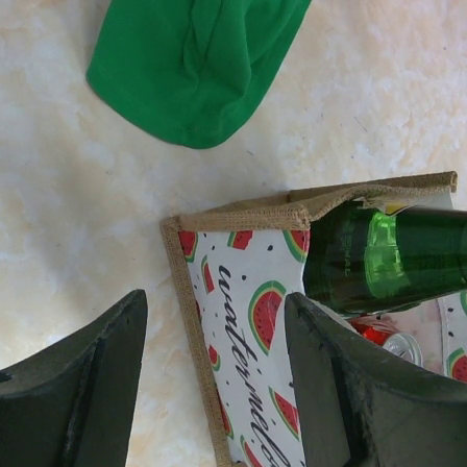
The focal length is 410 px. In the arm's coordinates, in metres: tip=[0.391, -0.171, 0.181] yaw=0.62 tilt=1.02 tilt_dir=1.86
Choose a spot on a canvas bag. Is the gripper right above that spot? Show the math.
Canvas bag: at (242, 313)
Spot straight below the gripper: (112, 291)
Offset right in the image ≈ 0.058 m
Offset up in the image ≈ -0.010 m
Image right, in the arm's axes = (cos(yaw), sin(yaw)) = (cos(0.62), sin(0.62)) = (0.814, 0.581)
Image up, in the arm's axes = (-sin(yaw), cos(yaw)) = (-0.581, 0.814)
Move = offset right × image right + offset up × image up = 0.058 × (0.814, 0.581) + (-0.010) × (-0.581, 0.814) = (0.053, 0.026) m
New position = tip + move = (0.391, -0.171) + (0.053, 0.026) = (0.444, -0.145) m
Distance to move = √(0.053² + 0.026²) = 0.059 m
Lined up (within 0.02 m)? 0.059 ≥ 0.02, so no
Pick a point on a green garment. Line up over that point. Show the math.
Green garment: at (188, 63)
Spot straight below the gripper: (112, 291)
Offset right in the image ≈ 0.044 m
Offset up in the image ≈ 0.166 m
Image right, in the arm's axes = (cos(yaw), sin(yaw)) = (cos(0.62), sin(0.62)) = (0.814, 0.581)
Image up, in the arm's axes = (-sin(yaw), cos(yaw)) = (-0.581, 0.814)
Move = offset right × image right + offset up × image up = 0.044 × (0.814, 0.581) + 0.166 × (-0.581, 0.814) = (-0.061, 0.161) m
New position = tip + move = (0.391, -0.171) + (-0.061, 0.161) = (0.330, -0.010) m
Distance to move = √((-0.061)² + 0.161²) = 0.172 m
Lined up already (within 0.02 m)? 0.172 ≥ 0.02, so no
